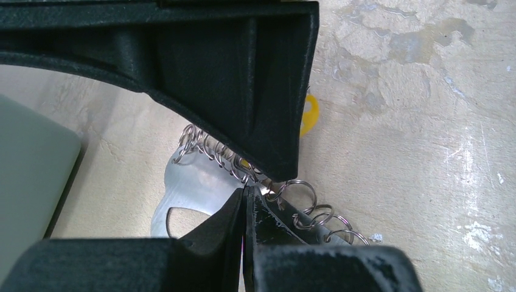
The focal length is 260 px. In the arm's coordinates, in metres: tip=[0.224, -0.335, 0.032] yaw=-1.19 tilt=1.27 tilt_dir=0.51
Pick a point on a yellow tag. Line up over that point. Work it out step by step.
Yellow tag: at (310, 115)
Spot straight below the gripper: (260, 198)
Offset right in the picture ≈ 0.036 m
Offset up in the picture ≈ 0.051 m
Picture right, in the arm's axes = (cos(yaw), sin(yaw)) = (cos(-1.19), sin(-1.19)) = (0.372, -0.928)
Picture up, in the arm's axes = (-sin(yaw), cos(yaw)) = (0.928, 0.372)
Move = offset right × picture right + offset up × picture up = 0.036 × (0.372, -0.928) + 0.051 × (0.928, 0.372) = (0.061, -0.014) m
Target = tip + move = (0.224, -0.335) + (0.061, -0.014) = (0.285, -0.349) m
Distance to move = √(0.061² + (-0.014)²) = 0.063 m
Lined up already (within 0.02 m)? 0.063 ≥ 0.02, so no
